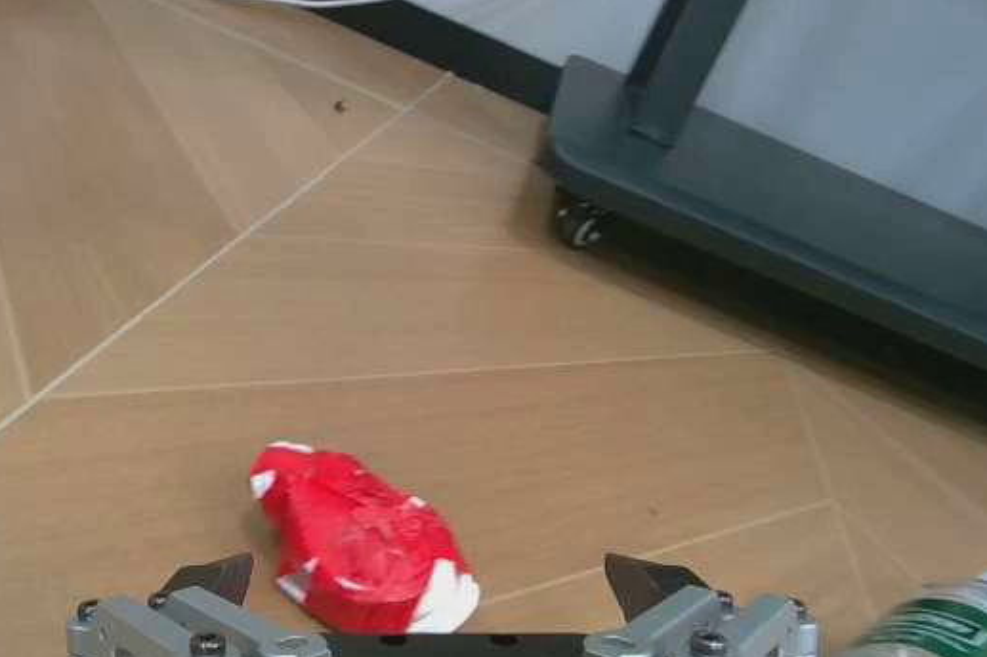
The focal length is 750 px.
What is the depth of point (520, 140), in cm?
83.9
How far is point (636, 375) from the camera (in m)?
0.495
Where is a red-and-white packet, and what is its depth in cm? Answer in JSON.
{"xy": [361, 558], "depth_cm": 25.2}
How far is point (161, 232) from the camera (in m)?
0.436
